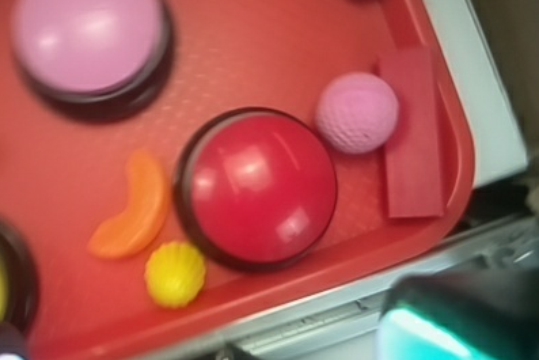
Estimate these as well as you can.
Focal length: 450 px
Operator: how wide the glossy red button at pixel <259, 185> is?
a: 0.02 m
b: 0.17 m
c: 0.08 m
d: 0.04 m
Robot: c
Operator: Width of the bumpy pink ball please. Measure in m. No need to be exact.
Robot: 0.04 m
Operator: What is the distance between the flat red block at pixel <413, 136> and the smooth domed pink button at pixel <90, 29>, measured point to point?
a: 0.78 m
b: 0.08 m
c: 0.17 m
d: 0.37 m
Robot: c
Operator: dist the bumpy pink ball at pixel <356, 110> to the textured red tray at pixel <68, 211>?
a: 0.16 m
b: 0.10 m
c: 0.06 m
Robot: a
